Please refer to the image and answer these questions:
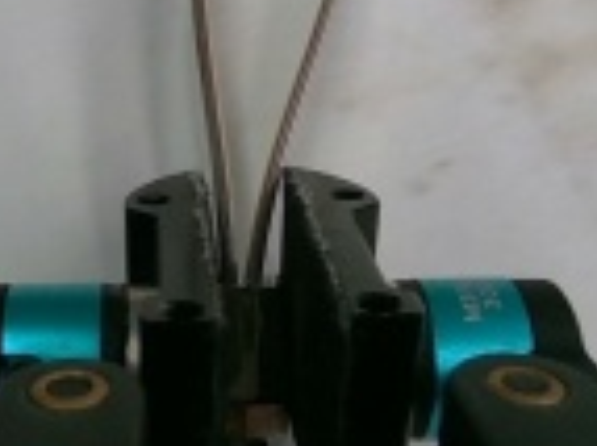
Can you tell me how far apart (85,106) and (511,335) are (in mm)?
66

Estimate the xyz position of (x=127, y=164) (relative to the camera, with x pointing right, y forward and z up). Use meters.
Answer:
(-0.023, 0.121, 0.008)

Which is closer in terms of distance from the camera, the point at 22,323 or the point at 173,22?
the point at 22,323

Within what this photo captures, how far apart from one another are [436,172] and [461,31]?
0.079 ft

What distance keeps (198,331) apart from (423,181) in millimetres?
56

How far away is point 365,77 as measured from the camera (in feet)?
0.430

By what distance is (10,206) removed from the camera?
0.115 m

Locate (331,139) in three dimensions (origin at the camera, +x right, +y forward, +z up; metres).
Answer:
(0.004, 0.126, 0.011)

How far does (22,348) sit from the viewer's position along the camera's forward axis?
8.3 cm

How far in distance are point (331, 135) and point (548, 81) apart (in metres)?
0.032

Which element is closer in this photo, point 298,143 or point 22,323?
point 22,323

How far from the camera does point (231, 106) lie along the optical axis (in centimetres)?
12.7

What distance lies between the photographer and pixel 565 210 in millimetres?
126

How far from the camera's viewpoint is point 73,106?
0.123 m

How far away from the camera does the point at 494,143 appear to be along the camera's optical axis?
129 millimetres

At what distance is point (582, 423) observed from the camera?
0.233 feet

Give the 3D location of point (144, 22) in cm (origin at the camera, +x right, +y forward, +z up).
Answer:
(-2.2, 13.1, 2.9)

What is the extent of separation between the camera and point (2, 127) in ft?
0.395
